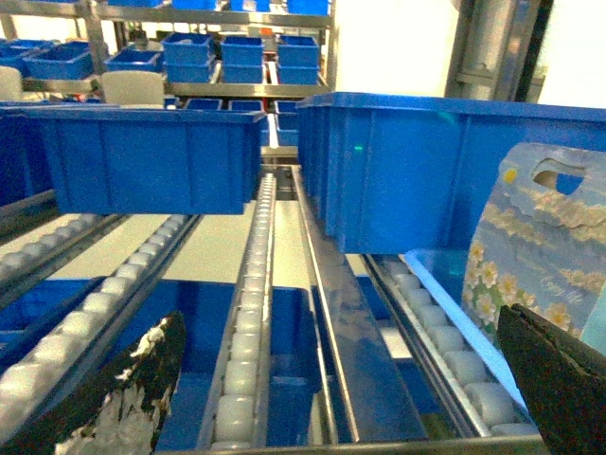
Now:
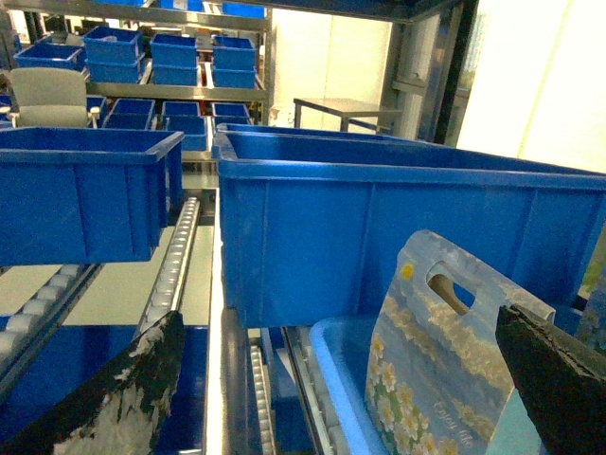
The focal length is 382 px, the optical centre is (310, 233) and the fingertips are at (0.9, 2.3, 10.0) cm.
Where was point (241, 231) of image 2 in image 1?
[347, 159]
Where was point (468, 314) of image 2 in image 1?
[577, 191]
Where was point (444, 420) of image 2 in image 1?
[551, 290]
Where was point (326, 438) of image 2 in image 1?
[426, 336]
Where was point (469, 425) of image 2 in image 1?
[578, 285]
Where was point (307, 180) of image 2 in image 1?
[408, 111]
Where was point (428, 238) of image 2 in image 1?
[530, 145]
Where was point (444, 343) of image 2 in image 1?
[552, 222]
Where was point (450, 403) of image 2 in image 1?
[557, 274]
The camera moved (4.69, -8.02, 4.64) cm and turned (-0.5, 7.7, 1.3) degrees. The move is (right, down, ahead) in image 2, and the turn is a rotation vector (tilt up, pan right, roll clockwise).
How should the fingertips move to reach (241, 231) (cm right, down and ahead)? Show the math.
Match in image 1: (347, 159)
Lens distortion: small
With the camera's turn undone = (347, 159) rotated by (0.5, -7.7, -1.3) degrees = (294, 156)
Shift in y = 156 - 231 = -75 px
Pixels from centre = 156 - 233 = -77 px
Depth = (focal length * move down - pixels from centre * move ahead) / shift = (382 * (-8.02) - (-77) * 4.64) / (-75) = (-3063.64 - (-357.28)) / (-75) = -2706.36 / (-75) = 36.1 cm
Right of the camera = (x - centre x) * depth / focal length = (241 - 310) * 36.1 / 382 = -6.5 cm
Down from the camera = (y - centre y) * depth / focal length = (231 - 233) * 36.1 / 382 = -0.2 cm
From the fingertips = (right, down, depth) - fingertips = (-6.5, -0.2, 36.1) - (0.9, 2.3, 10.0) = (-7.4, -2.5, 26.1) cm
Between the fingers? no
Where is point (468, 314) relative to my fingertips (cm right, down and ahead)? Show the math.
Match in image 1: (577, 191)
Lens distortion: small
With the camera's turn undone = (577, 191) rotated by (0.5, -7.7, -1.3) degrees = (506, 186)
Shift in y = 186 - 314 = -128 px
Pixels from centre = 186 - 233 = -47 px
Depth = (focal length * move down - pixels from centre * move ahead) / shift = (382 * (-8.02) - (-47) * 4.64) / (-128) = (-3063.64 - (-218.08)) / (-128) = -2845.56 / (-128) = 22.2 cm
Right of the camera = (x - centre x) * depth / focal length = (468 - 310) * 22.2 / 382 = 9.2 cm
Down from the camera = (y - centre y) * depth / focal length = (314 - 233) * 22.2 / 382 = 4.7 cm
From the fingertips = (right, down, depth) - fingertips = (9.2, 4.7, 22.2) - (0.9, 2.3, 10.0) = (8.3, 2.4, 12.2) cm
Between the fingers? no
